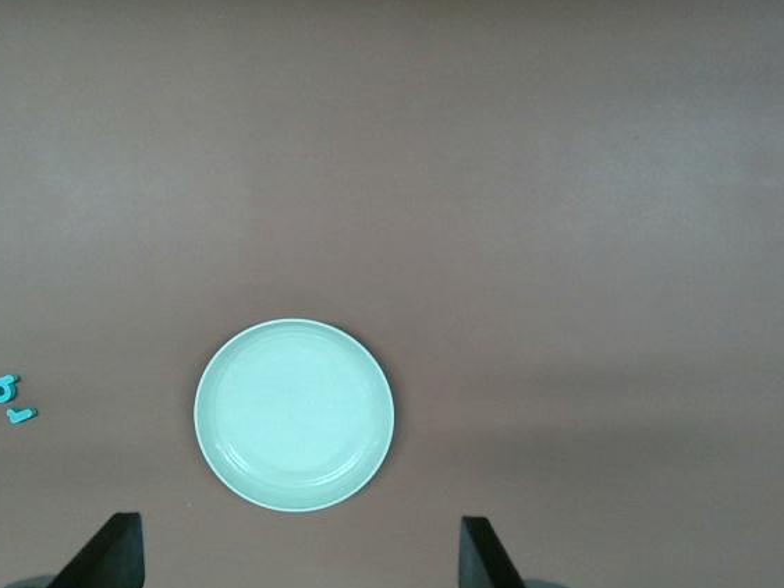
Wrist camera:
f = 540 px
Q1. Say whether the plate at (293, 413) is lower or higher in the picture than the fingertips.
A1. The plate at (293, 413) is higher in the picture.

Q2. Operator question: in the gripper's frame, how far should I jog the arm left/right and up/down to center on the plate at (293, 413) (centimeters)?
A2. Move the gripper 3.6 centimeters to the left and 6.8 centimeters down.

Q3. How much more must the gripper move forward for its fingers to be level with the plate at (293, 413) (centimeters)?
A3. 38.5 centimeters forward.

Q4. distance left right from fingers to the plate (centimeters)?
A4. About 3.6 centimeters to the left.

